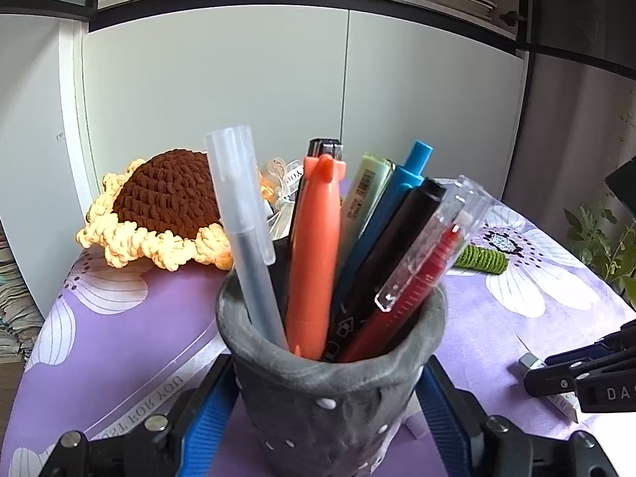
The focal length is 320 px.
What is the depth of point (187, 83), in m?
0.456
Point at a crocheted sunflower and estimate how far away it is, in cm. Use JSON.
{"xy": [157, 211], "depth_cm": 23.3}
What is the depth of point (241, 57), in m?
0.461
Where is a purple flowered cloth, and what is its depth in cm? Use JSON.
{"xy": [128, 336], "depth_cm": 19.3}
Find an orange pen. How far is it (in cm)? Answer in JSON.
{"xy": [316, 228], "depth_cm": 8.6}
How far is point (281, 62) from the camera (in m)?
0.490
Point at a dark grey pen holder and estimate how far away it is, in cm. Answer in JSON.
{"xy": [325, 423], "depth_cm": 8.3}
